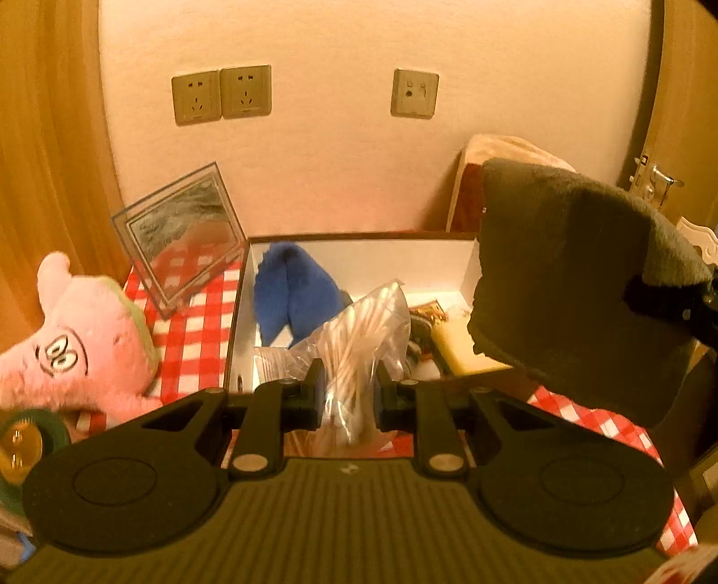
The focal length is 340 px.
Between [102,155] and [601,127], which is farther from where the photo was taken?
[601,127]

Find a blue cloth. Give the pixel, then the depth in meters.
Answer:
(292, 292), 0.436 meters

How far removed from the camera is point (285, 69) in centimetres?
46.3

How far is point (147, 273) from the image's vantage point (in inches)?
16.70

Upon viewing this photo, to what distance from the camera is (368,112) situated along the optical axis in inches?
21.22

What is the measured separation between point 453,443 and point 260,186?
1.957ft

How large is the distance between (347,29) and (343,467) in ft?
1.94

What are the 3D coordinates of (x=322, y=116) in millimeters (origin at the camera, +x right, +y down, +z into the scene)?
(-46, -293, 530)

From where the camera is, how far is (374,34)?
44.7 cm

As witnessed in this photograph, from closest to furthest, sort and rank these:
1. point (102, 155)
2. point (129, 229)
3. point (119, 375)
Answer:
point (119, 375), point (129, 229), point (102, 155)

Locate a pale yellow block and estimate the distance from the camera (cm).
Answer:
[462,351], 39.4 cm

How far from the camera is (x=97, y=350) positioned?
0.877ft

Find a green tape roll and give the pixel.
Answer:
(27, 440)

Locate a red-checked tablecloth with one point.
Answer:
(198, 333)

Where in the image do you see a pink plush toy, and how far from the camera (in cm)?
[81,346], 25.5 cm

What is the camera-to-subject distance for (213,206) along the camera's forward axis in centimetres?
52.2

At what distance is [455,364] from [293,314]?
0.22 m

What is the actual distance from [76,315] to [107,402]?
3.86 inches

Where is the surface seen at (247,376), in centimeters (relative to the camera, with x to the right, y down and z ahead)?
(-11.3, 10.1, 35.2)

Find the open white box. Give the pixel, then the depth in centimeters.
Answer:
(359, 258), 48.3 centimeters

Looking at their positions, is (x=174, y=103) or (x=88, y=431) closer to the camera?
(x=88, y=431)

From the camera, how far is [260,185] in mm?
587

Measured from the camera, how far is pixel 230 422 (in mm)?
87
